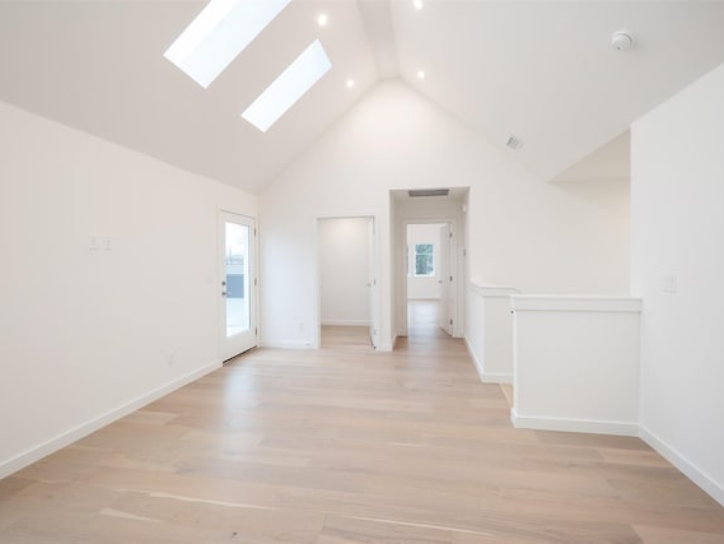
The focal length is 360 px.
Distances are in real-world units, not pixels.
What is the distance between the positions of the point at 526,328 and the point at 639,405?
944mm

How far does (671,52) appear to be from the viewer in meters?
2.05

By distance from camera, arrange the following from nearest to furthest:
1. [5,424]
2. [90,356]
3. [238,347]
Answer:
[5,424], [90,356], [238,347]

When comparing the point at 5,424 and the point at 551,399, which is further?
the point at 551,399

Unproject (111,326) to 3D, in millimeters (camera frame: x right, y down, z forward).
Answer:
(-2085, 454, 2913)

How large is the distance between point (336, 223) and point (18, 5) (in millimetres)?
6116

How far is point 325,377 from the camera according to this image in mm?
4061

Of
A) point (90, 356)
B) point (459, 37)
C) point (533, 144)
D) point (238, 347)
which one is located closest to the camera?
point (90, 356)

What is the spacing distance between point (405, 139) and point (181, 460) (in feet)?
15.2

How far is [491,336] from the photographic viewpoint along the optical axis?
3.98 meters

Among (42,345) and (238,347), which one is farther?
(238,347)

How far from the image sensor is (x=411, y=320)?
26.9ft

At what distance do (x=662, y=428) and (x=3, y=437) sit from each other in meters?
4.21

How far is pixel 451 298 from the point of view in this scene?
21.4 ft

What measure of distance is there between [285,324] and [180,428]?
9.07 feet

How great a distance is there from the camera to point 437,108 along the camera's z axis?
5.12m

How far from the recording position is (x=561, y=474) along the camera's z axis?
7.14 feet

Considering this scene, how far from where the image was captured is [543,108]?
3352mm

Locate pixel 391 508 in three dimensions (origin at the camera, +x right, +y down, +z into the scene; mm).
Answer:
(150, 1234, 1864)

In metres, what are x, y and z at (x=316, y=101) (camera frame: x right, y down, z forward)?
(-0.59, -2.18, 4.55)

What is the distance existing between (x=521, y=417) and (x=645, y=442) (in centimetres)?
81

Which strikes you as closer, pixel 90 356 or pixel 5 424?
pixel 5 424

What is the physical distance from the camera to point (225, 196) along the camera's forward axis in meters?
4.63
